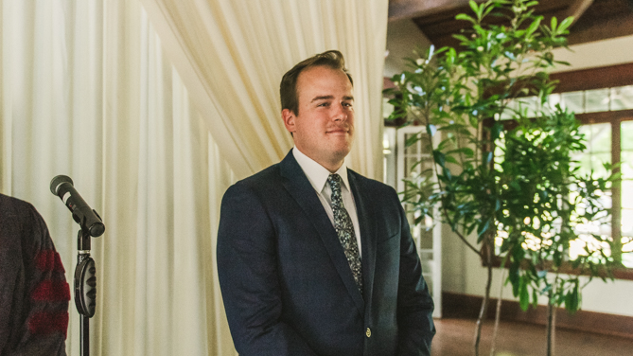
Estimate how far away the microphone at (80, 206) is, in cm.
114.8
